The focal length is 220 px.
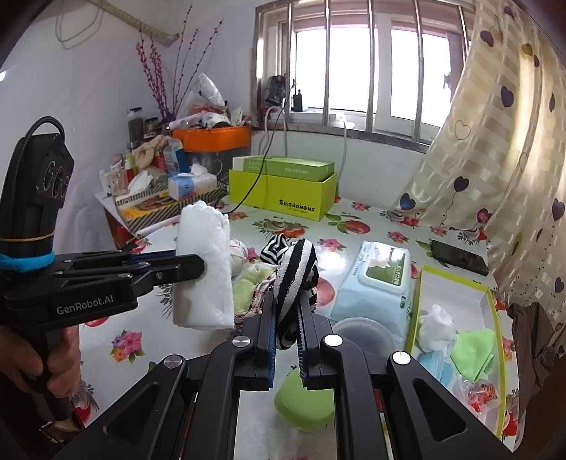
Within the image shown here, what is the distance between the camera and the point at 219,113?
0.697 metres

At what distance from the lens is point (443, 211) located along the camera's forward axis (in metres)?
0.480

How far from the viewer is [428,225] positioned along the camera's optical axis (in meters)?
0.535

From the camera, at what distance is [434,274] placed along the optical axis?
12.27 inches

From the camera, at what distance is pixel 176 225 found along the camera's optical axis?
48.9cm

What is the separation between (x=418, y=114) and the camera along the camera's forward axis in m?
0.455

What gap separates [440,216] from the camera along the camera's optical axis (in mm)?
494

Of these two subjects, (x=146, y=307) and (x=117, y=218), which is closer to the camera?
(x=146, y=307)

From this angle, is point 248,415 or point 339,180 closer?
point 248,415

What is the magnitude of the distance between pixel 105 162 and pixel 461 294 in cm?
140.3

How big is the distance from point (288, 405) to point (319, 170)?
17.75 inches

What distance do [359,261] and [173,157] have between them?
74.1cm

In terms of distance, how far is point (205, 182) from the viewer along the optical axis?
64.6cm

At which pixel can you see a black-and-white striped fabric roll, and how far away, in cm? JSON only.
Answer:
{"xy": [296, 273], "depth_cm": 11.1}

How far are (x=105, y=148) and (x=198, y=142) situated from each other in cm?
62.5

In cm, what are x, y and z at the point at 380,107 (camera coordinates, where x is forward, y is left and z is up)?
(56.3, -30.1, 38.6)

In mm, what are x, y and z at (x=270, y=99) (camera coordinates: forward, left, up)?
(688, 46, 464)

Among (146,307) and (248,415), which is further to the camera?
(146,307)
